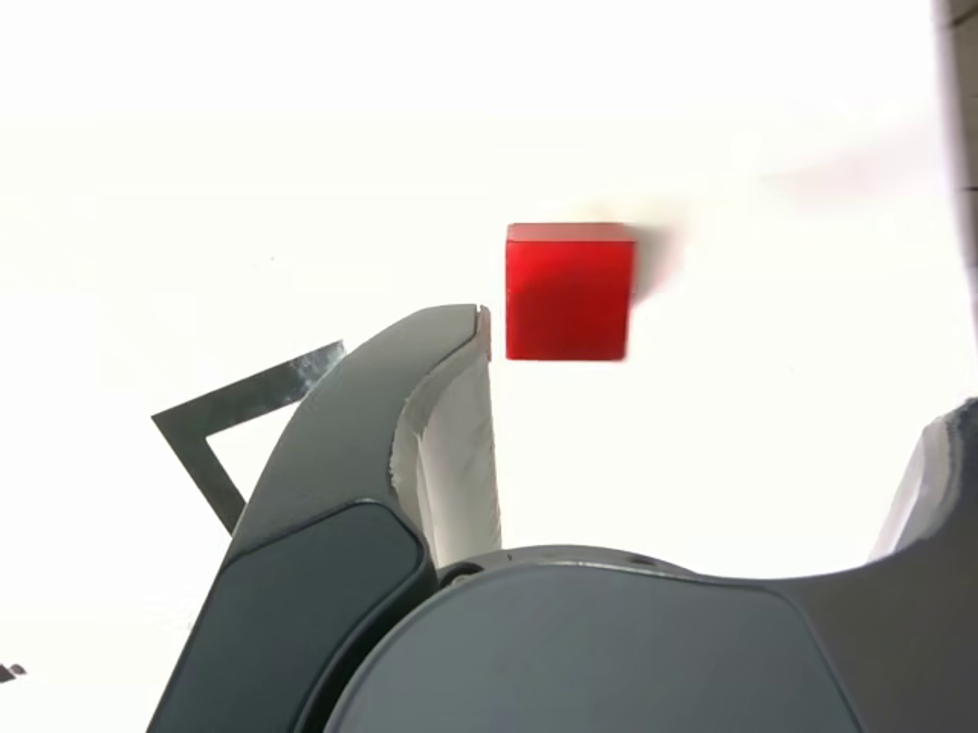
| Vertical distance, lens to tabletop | 223 mm. |
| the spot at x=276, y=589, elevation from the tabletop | 174 mm. |
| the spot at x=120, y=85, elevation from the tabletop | 0 mm. |
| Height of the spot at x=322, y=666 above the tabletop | 182 mm. |
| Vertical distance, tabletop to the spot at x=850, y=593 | 177 mm. |
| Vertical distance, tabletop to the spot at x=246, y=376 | 0 mm. |
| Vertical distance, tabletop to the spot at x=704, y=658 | 184 mm. |
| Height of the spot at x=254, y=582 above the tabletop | 173 mm. |
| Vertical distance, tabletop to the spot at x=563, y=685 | 186 mm. |
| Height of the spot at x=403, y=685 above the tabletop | 185 mm. |
